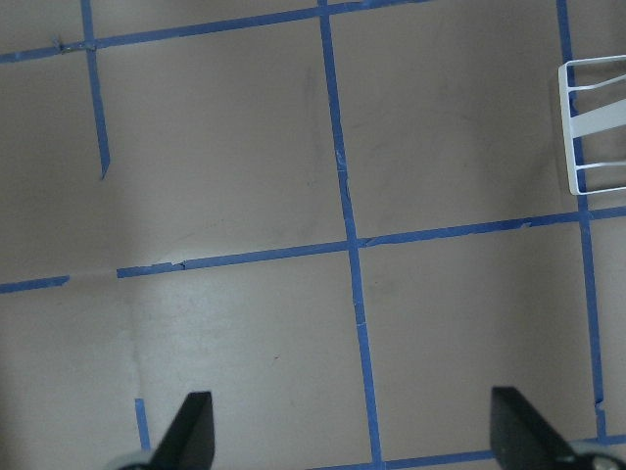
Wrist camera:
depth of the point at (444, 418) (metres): 0.482
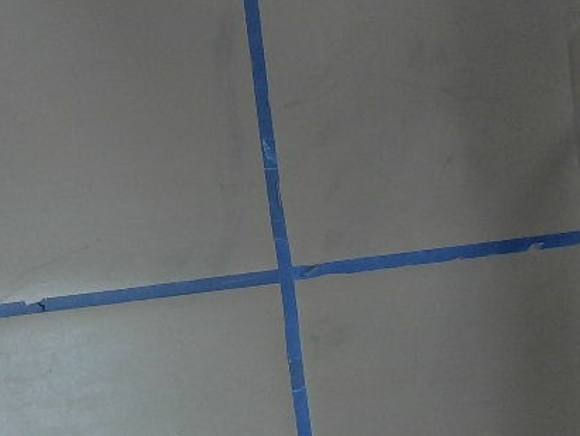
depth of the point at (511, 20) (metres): 0.483
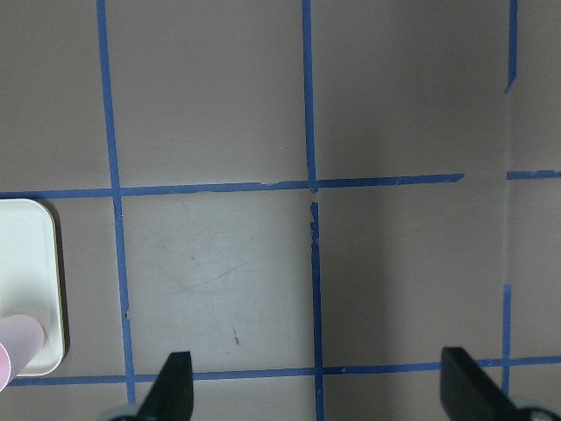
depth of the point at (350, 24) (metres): 0.479
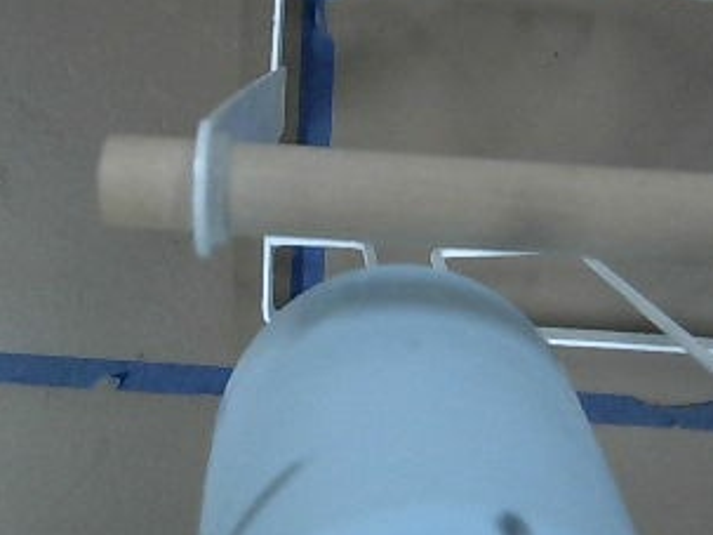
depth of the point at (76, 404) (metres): 0.343
